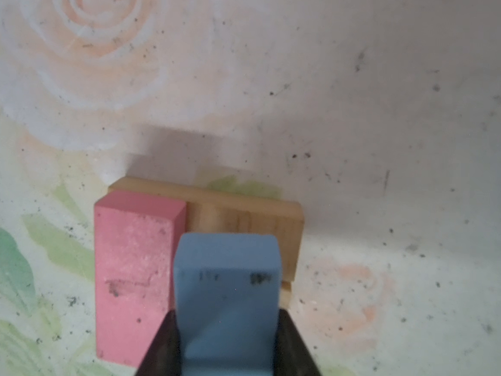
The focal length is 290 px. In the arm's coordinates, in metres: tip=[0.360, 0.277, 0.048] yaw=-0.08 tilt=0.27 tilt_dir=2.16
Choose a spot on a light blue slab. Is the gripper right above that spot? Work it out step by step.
Light blue slab: pixel (227, 281)
Going straight down, the gripper lands at: (223, 327)
Error right in the picture: about 0.003 m
Error up in the picture: about 0.025 m
Picture right, in the arm's axes = (cos(yaw), sin(yaw)) = (cos(-0.08), sin(-0.08)) = (0.997, -0.080)
Picture up, in the arm's axes = (-sin(yaw), cos(yaw)) = (0.080, 0.997)
Move = error right * picture right + error up * picture up = 0.003 * (0.997, -0.080) + 0.025 * (0.080, 0.997) = (0.005, 0.025) m
Goal = tip + move = (0.360, 0.277) + (0.005, 0.025) = (0.365, 0.302) m
Distance to move = sqrt(0.005^2 + 0.025^2) = 0.025 m
Lined up (within 0.02 m)? 0.025 >= 0.02, so no
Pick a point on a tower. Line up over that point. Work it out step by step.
Tower: pixel (247, 214)
Going straight down, the gripper lands at: (223, 327)
Error right in the picture: about 0.005 m
Error up in the picture: about 0.028 m
Picture right, in the arm's axes = (cos(yaw), sin(yaw)) = (cos(-0.08), sin(-0.08)) = (0.997, -0.080)
Picture up, in the arm's axes = (-sin(yaw), cos(yaw)) = (0.080, 0.997)
Move = error right * picture right + error up * picture up = 0.005 * (0.997, -0.080) + 0.028 * (0.080, 0.997) = (0.007, 0.028) m
Goal = tip + move = (0.360, 0.277) + (0.007, 0.028) = (0.367, 0.305) m
Distance to move = sqrt(0.007^2 + 0.028^2) = 0.029 m
Lined up already (within 0.02 m)? 0.029 >= 0.02, so no
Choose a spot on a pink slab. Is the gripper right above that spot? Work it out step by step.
Pink slab: pixel (134, 272)
Going straight down, the gripper lands at: (223, 327)
Error right in the picture: about -0.032 m
Error up in the picture: about 0.012 m
Picture right, in the arm's axes = (cos(yaw), sin(yaw)) = (cos(-0.08), sin(-0.08)) = (0.997, -0.080)
Picture up, in the arm's axes = (-sin(yaw), cos(yaw)) = (0.080, 0.997)
Move = error right * picture right + error up * picture up = -0.032 * (0.997, -0.080) + 0.012 * (0.080, 0.997) = (-0.031, 0.015) m
Goal = tip + move = (0.360, 0.277) + (-0.031, 0.015) = (0.329, 0.292) m
Distance to move = sqrt((-0.031)^2 + 0.015^2) = 0.034 m
Lined up (within 0.02 m)? 0.034 >= 0.02, so no
